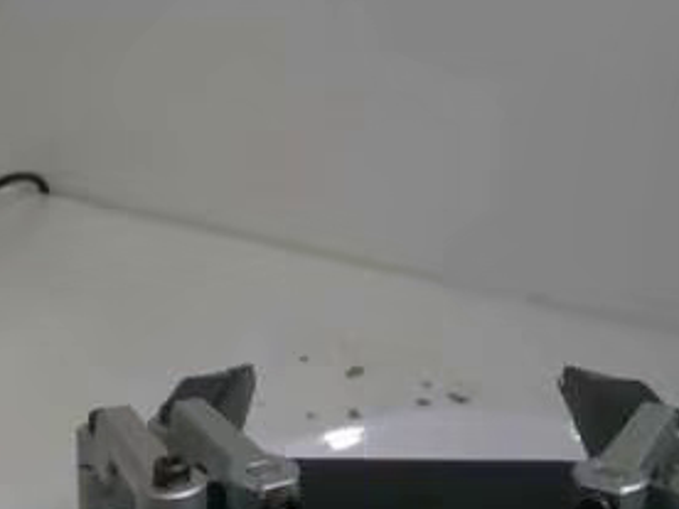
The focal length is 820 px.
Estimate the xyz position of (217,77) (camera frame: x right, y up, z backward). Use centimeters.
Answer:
(-8.7, 12.7, -58.0)

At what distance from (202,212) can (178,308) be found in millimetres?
152

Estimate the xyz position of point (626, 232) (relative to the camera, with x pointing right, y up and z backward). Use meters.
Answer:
(0.189, 0.015, -0.530)

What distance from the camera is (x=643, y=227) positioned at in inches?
20.67

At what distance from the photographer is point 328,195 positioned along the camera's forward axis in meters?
0.58

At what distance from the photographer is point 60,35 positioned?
0.61 metres

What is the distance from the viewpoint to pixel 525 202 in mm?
543

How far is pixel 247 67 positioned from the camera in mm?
571

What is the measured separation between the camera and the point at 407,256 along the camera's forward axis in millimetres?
583

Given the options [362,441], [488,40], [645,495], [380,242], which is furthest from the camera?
[380,242]

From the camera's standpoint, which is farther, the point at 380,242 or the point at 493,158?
the point at 380,242

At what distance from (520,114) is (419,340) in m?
0.16

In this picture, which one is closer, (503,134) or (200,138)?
(503,134)

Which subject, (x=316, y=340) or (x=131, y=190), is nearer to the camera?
(x=316, y=340)

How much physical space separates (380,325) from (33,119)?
336 millimetres

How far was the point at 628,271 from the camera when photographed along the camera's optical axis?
53.9cm

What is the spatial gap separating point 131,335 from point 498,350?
208 mm

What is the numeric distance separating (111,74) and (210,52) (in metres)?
0.08

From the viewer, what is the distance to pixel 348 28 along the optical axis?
54.0cm

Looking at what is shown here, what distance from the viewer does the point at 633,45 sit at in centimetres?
48.8

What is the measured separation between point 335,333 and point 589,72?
8.93 inches

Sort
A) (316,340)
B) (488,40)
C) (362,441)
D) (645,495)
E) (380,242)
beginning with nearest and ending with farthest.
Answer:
(645,495) < (362,441) < (316,340) < (488,40) < (380,242)

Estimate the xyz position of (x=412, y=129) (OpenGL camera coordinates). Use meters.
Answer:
(0.050, 0.086, -0.550)
